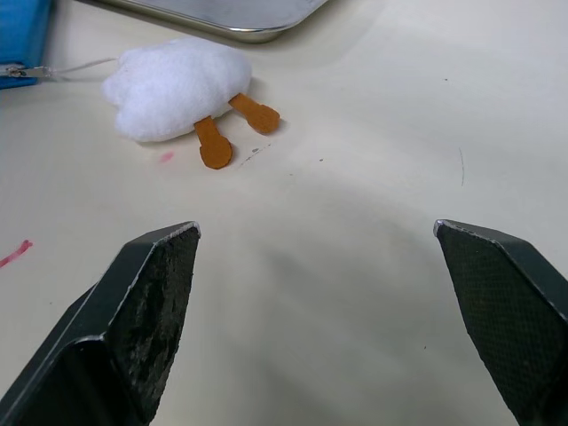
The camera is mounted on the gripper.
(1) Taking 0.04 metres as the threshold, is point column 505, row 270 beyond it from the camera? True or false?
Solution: True
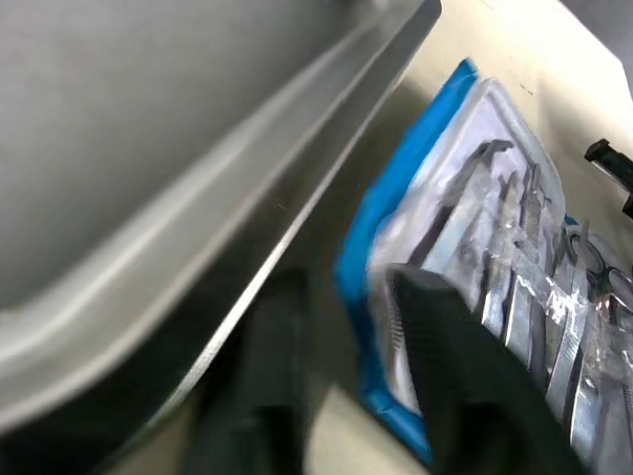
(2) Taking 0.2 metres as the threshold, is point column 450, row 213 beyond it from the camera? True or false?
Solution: False
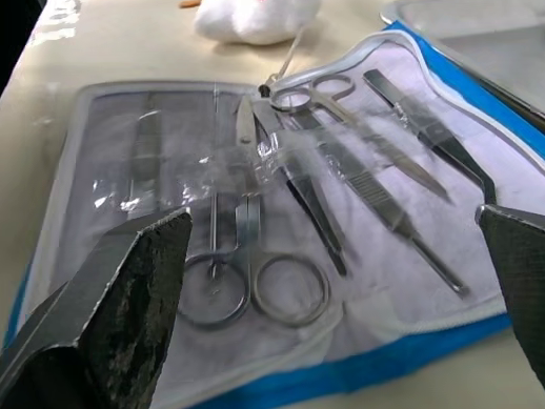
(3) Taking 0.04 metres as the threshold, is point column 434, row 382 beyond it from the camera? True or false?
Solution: True
